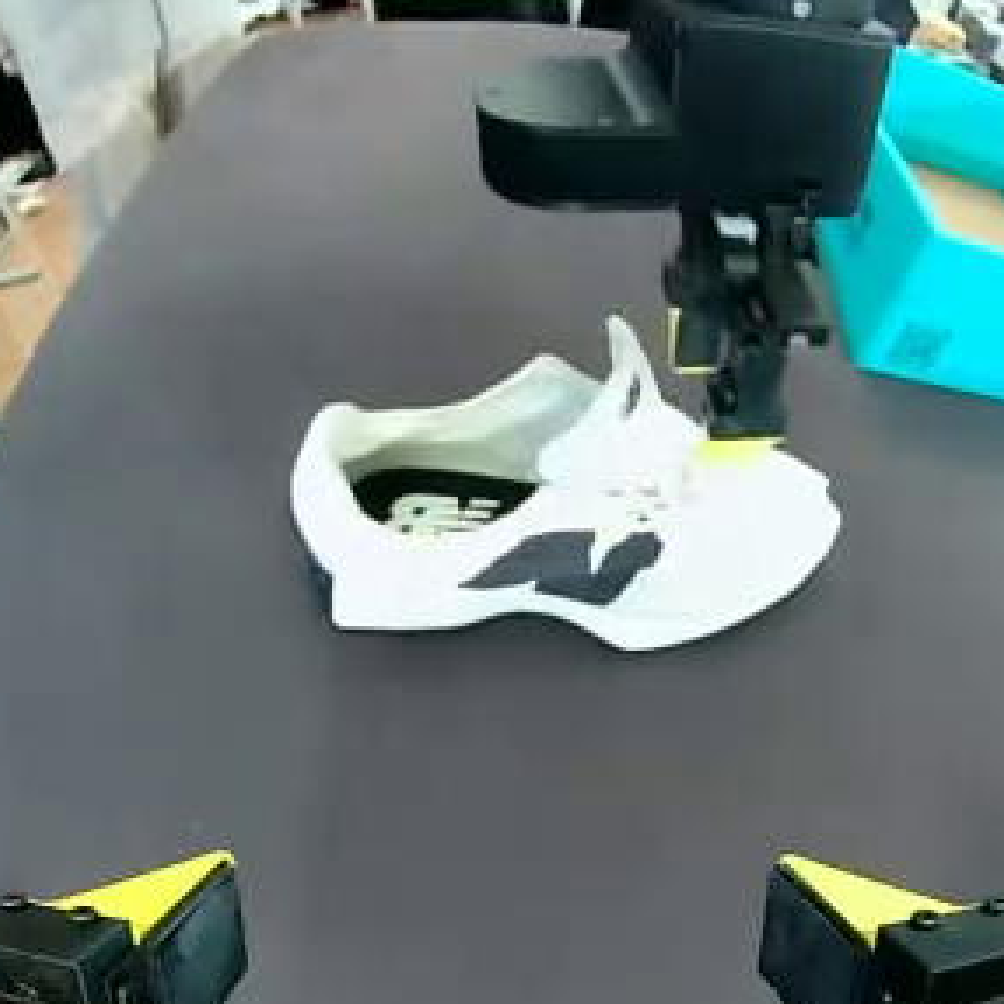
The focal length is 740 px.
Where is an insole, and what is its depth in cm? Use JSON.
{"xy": [425, 502], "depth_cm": 38.1}
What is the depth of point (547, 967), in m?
0.328
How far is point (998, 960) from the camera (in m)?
0.061
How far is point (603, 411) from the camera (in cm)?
32.5
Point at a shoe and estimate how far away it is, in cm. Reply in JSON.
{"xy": [564, 495], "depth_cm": 32.7}
